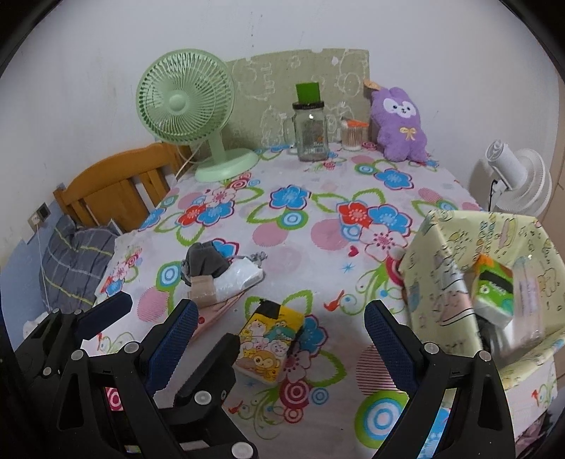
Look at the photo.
Prompt: In terms of distance to the camera, which is greater: the point at (287, 253) or the point at (362, 269)?
[1] the point at (287, 253) [2] the point at (362, 269)
Response: [1] the point at (287, 253)

Prompt: distance from the point at (409, 174) to the point at (272, 320)?
[1] 40.8 cm [2] 23.2 cm [3] 71.8 cm
Response: [1] 40.8 cm

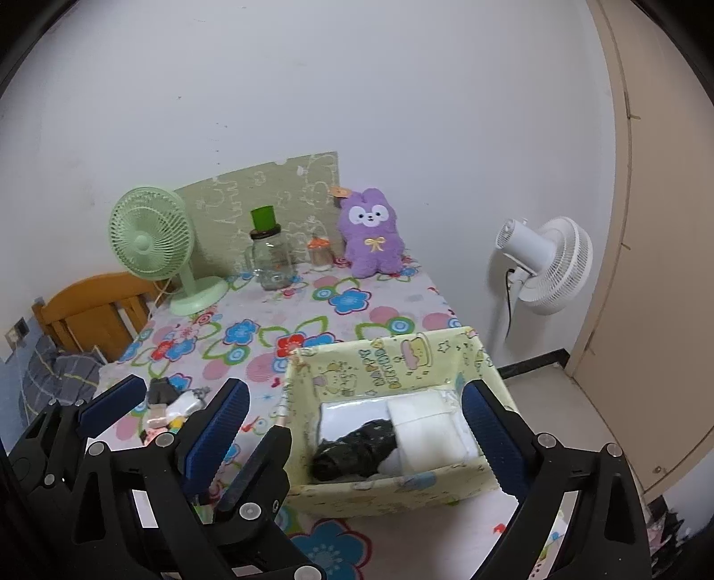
Prompt: In terms of distance to the camera, which is greater: the point at (246, 300) or the point at (339, 370)?
[1] the point at (339, 370) [2] the point at (246, 300)
Response: [2] the point at (246, 300)

Prompt: distance from the point at (339, 370) to the point at (522, 293)?
[1] 118.3 cm [2] 224.7 cm [3] 32.8 cm [4] 62.3 cm
Response: [4] 62.3 cm

